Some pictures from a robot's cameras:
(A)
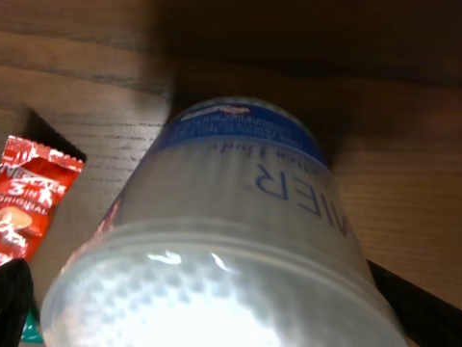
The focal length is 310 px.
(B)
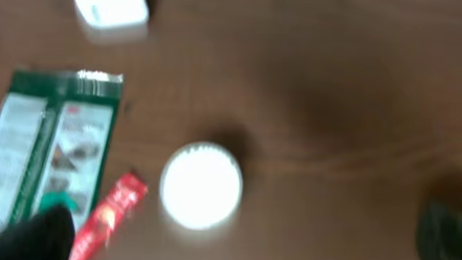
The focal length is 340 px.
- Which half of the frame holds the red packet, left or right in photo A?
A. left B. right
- A.
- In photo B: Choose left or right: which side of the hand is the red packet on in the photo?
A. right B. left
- B.
